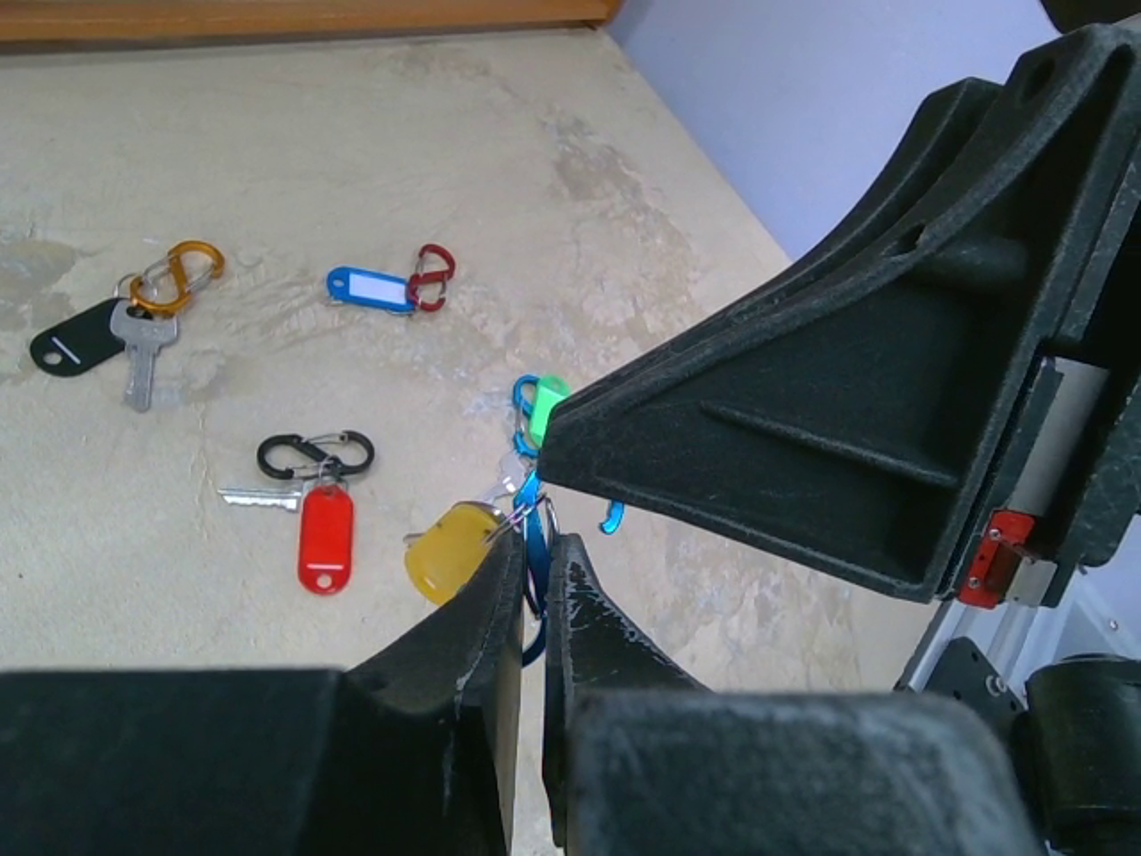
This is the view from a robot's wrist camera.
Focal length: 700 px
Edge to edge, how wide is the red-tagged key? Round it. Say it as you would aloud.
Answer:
two centimetres
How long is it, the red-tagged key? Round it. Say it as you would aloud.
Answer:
five centimetres
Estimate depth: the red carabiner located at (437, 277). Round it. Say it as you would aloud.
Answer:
thirty-nine centimetres
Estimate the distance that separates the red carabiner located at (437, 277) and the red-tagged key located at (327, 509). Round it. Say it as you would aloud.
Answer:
fifteen centimetres
